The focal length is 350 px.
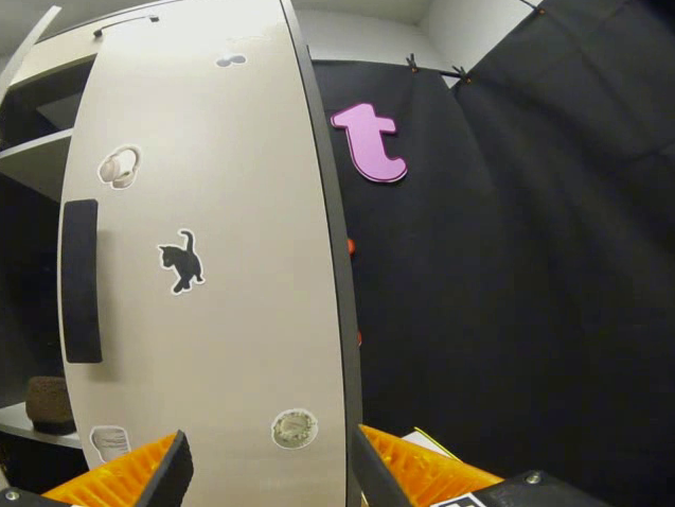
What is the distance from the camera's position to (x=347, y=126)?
2.944ft

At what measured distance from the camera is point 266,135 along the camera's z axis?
0.329 m

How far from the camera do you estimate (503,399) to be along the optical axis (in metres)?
0.742

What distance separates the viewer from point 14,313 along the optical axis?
35.6 cm

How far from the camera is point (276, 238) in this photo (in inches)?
11.85

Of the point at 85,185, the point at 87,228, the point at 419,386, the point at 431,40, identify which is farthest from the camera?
the point at 431,40

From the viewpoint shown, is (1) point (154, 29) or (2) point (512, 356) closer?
(1) point (154, 29)

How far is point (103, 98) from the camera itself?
0.982 feet

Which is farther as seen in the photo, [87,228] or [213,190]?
[213,190]

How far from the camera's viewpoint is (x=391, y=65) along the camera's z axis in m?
1.070

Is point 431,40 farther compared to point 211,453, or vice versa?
point 431,40

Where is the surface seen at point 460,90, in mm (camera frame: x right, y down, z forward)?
(518, -712, 1122)

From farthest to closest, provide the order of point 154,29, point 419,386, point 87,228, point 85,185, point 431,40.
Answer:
point 431,40, point 419,386, point 154,29, point 85,185, point 87,228

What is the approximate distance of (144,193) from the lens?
27.8 cm

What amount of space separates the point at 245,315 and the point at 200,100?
0.901 feet

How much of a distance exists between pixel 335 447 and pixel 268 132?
36.2 cm

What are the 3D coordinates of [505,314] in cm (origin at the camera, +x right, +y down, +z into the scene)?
(45.8, 17.0, 80.8)

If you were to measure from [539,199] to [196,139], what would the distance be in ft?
2.901

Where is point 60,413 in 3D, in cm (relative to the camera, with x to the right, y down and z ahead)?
(-31.5, 21.6, 25.3)

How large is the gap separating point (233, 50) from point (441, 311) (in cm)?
74.0

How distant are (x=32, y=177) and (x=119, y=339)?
1.460 feet

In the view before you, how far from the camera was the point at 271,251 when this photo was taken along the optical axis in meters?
0.297

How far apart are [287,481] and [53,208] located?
69.9cm
